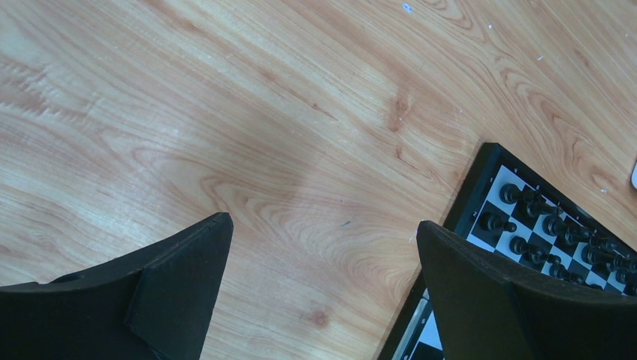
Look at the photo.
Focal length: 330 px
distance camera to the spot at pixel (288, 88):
22 cm
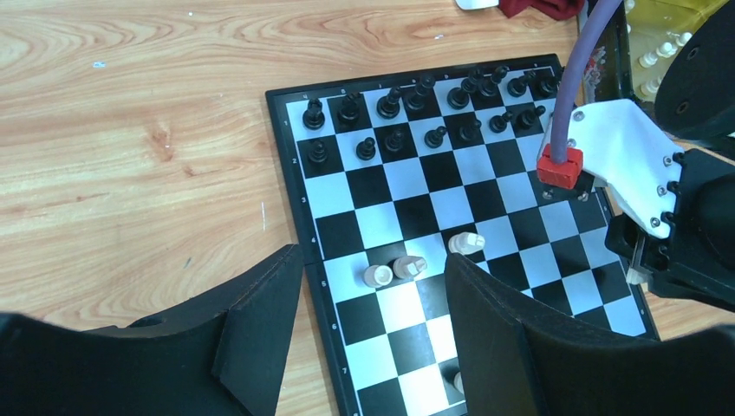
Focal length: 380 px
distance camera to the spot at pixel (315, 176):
29 cm
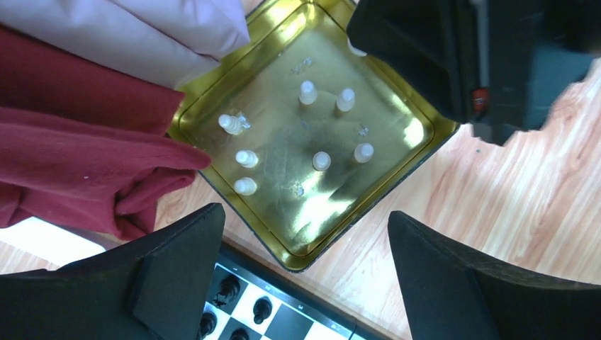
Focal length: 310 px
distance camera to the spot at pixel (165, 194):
28 cm
